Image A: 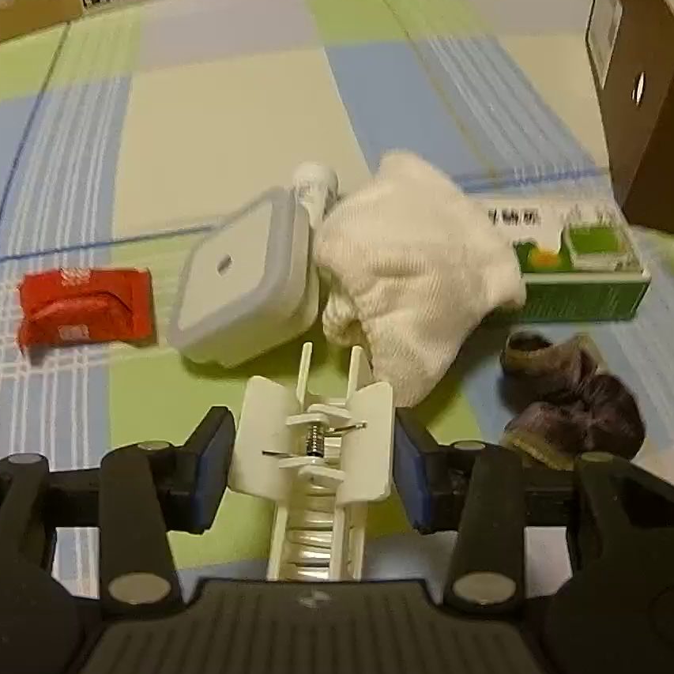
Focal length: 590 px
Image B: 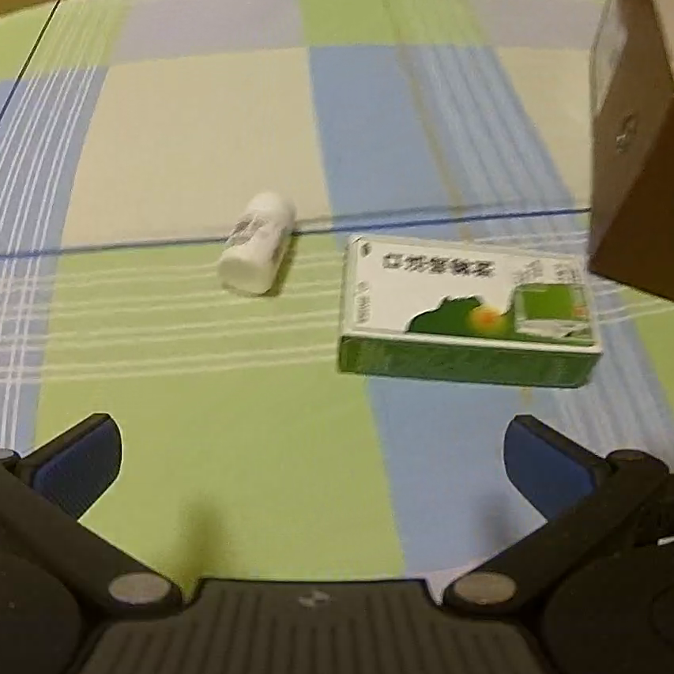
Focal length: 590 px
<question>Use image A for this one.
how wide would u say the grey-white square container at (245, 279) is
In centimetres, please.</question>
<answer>Approximately 7.3 centimeters.</answer>
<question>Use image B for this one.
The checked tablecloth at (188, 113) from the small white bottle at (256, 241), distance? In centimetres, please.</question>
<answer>About 13.7 centimeters, straight-line.</answer>
